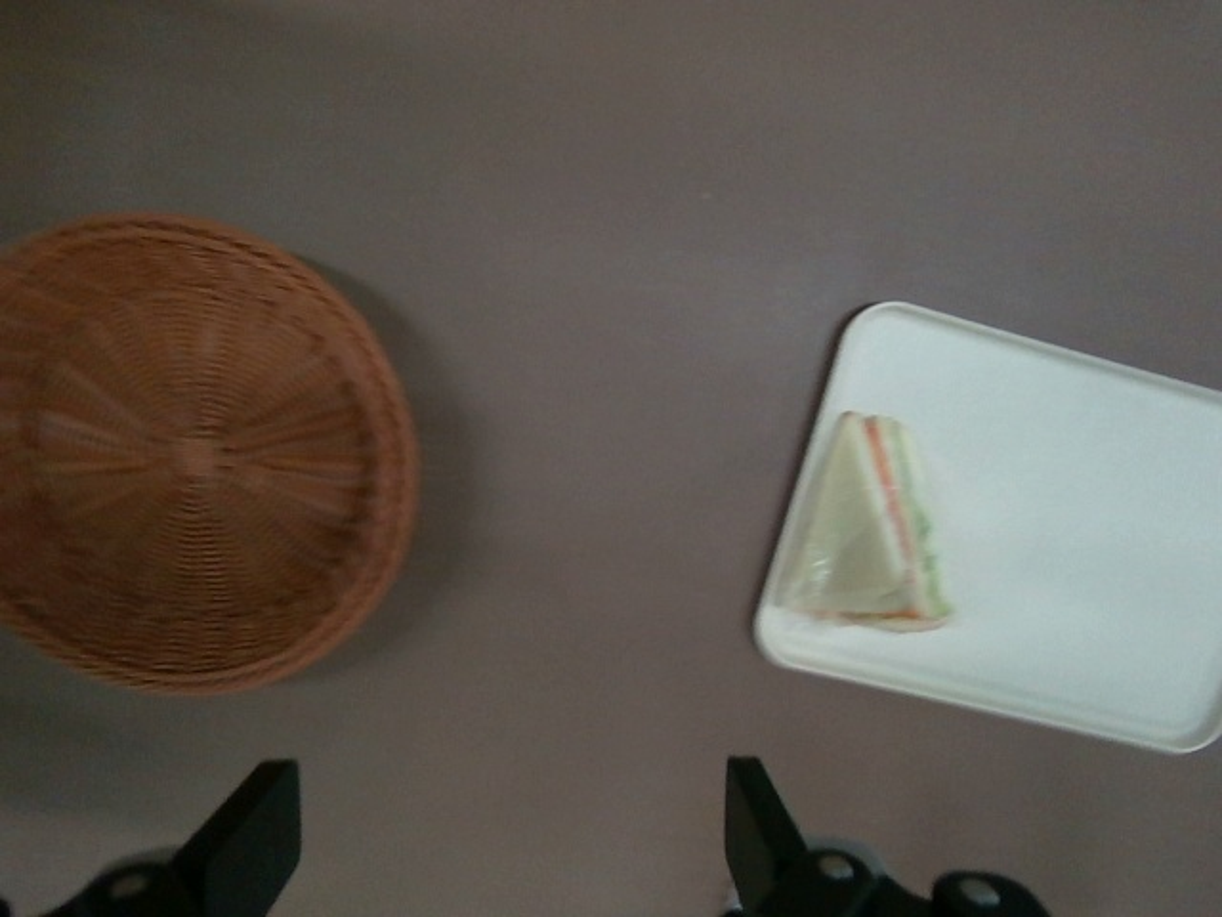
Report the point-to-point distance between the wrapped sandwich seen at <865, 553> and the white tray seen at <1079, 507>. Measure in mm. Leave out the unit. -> 163
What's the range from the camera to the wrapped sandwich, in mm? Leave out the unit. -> 527
